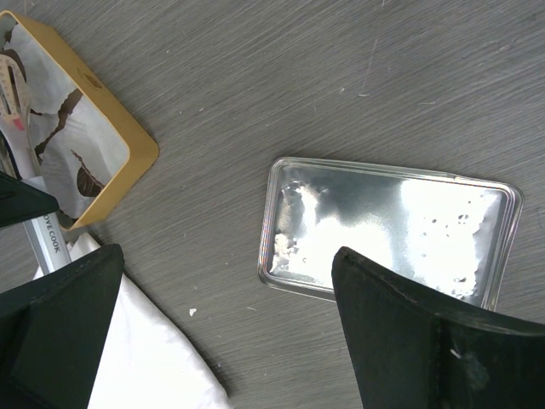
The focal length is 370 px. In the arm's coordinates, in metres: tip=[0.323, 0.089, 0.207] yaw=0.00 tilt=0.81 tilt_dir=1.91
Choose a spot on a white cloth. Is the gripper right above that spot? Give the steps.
White cloth: pixel (154, 375)
Where the gripper would land: (299, 203)
Error right in the image ≈ -0.145 m
Error up in the image ≈ -0.186 m
Image right, in the arm's axes = (cos(yaw), sin(yaw)) = (cos(0.00), sin(0.00)) = (1.000, 0.000)
Image up, in the arm's axes = (-sin(yaw), cos(yaw)) = (0.000, 1.000)
Move = error right × image right + error up × image up = -0.145 × (1.000, 0.000) + (-0.186) × (0.000, 1.000) = (-0.145, -0.186) m
Target = tip + move = (0.323, 0.089) + (-0.145, -0.186) = (0.178, -0.097) m
Length of the move = √((-0.145)² + (-0.186)²) = 0.236 m
Lined up (within 0.02 m)? 0.236 ≥ 0.02, so no
